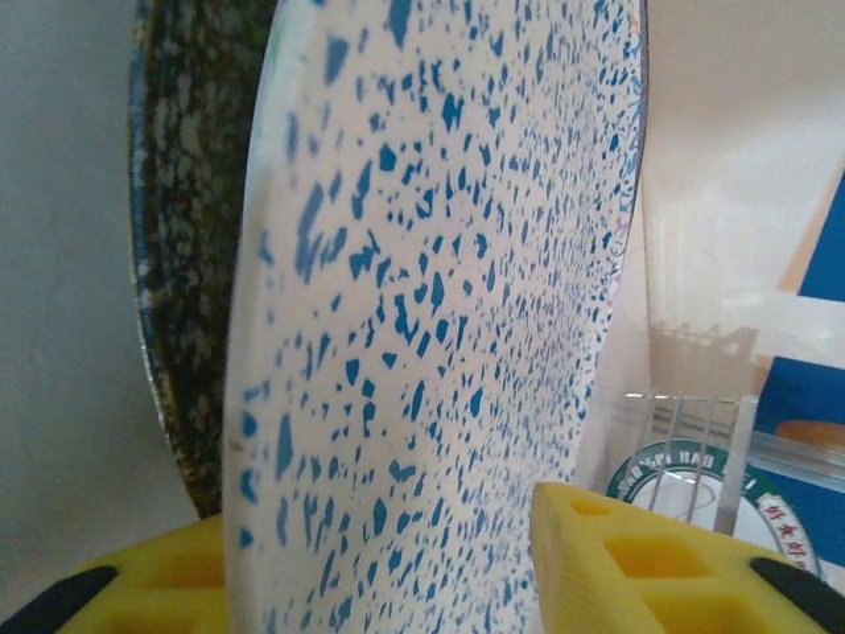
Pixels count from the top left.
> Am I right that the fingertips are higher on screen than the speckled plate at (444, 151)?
No.
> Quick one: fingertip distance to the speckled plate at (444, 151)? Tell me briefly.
My estimate: 6.7 cm.
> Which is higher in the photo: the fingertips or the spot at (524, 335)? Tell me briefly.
In the photo, the spot at (524, 335) appears higher than the fingertips.
